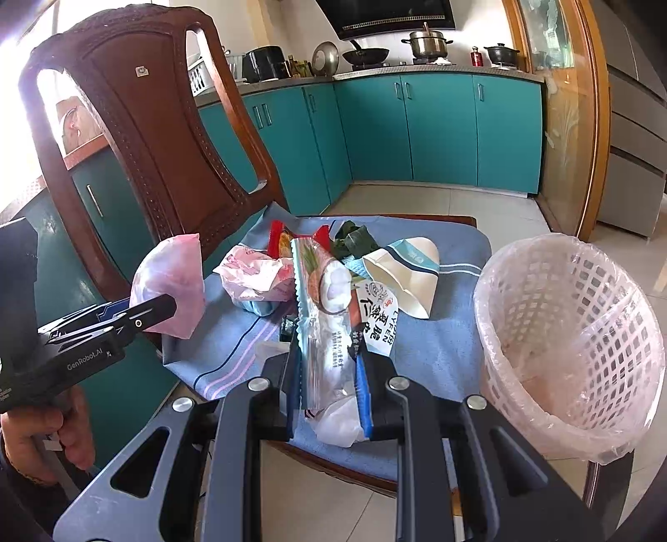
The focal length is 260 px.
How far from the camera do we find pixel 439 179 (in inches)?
54.06

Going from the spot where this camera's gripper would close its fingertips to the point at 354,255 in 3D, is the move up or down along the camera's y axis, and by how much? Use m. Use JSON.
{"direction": "up", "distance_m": 0.057}

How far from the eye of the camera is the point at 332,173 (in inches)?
53.65

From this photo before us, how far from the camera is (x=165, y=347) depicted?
281mm

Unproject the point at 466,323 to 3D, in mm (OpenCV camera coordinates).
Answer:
(142, 53, 237)

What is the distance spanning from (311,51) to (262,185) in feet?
5.546

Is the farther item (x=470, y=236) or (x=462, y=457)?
(x=470, y=236)

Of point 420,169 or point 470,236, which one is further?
point 420,169

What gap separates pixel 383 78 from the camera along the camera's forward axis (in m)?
1.094

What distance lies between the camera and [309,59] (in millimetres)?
1395

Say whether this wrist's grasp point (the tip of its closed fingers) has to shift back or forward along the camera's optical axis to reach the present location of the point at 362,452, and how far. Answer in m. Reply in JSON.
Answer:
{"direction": "forward", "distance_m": 0.037}

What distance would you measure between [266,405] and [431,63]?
5.245ft

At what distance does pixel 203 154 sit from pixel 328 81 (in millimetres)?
1199

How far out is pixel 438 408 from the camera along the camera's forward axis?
0.223 ft

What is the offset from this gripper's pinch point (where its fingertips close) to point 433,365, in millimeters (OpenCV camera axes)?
(95, 51, 85)

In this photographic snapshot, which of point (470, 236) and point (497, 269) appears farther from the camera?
point (470, 236)

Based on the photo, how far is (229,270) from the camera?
270 mm

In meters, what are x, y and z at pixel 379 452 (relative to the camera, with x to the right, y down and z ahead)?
(0.039, 0.142, 0.163)

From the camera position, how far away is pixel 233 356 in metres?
0.283

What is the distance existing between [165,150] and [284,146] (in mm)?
729

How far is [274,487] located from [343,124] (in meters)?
1.717

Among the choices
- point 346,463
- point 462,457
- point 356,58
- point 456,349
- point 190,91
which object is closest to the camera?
point 462,457

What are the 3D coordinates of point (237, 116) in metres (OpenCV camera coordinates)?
(-0.179, -0.301, 0.407)

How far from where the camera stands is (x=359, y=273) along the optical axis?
0.276m

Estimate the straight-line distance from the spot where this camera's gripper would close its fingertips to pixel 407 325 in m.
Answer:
0.154

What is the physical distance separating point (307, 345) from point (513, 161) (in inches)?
62.07

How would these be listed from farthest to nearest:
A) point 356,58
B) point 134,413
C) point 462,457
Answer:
point 356,58
point 134,413
point 462,457
